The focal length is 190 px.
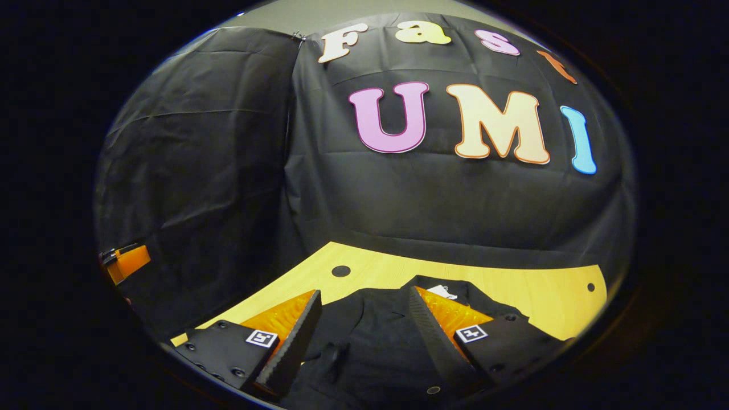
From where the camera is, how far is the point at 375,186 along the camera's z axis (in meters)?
0.720

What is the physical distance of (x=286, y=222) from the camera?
0.930 meters

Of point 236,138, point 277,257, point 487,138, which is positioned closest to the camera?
point 487,138

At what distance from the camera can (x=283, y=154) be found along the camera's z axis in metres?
0.818

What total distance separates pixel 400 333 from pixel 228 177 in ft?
2.692

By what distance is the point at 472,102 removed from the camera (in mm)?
418

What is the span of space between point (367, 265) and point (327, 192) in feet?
1.530

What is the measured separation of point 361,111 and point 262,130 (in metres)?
0.447

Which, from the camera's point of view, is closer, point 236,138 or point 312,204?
point 236,138

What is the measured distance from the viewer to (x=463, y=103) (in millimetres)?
435

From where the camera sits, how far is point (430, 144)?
0.560 metres

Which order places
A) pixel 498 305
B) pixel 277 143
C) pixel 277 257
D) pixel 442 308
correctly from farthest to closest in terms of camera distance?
pixel 277 257 → pixel 277 143 → pixel 498 305 → pixel 442 308

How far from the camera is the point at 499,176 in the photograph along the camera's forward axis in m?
0.481

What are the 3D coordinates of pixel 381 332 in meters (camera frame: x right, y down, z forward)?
(0.041, 0.240, 0.301)

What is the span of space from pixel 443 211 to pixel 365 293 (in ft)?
1.402

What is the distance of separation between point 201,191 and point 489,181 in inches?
40.33

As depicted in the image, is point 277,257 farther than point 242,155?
Yes

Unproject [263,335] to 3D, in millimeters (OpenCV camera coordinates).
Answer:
(-47, 63, 66)

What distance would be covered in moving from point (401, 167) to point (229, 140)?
0.710 m

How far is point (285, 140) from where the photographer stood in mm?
802

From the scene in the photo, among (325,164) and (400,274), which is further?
(325,164)

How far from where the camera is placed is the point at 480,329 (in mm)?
64

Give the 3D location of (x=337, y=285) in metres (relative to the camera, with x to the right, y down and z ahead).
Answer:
(-0.059, 0.184, 0.457)
